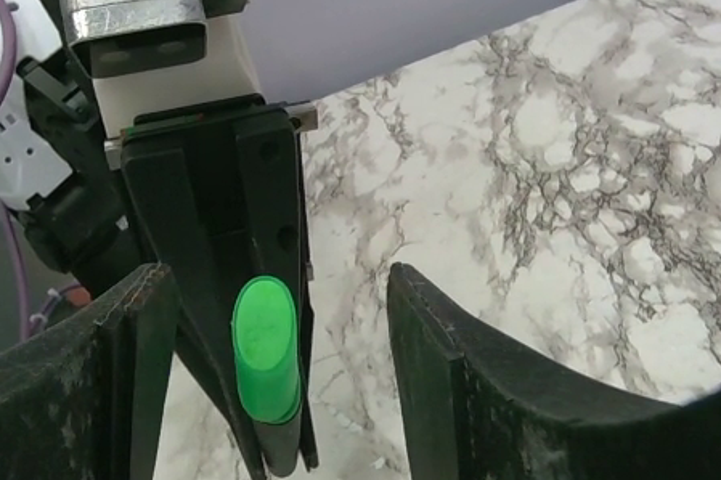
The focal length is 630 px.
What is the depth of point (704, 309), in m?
0.367
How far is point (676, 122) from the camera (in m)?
0.489
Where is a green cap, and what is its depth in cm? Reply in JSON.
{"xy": [264, 326], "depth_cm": 15.6}
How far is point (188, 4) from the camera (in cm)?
18.9
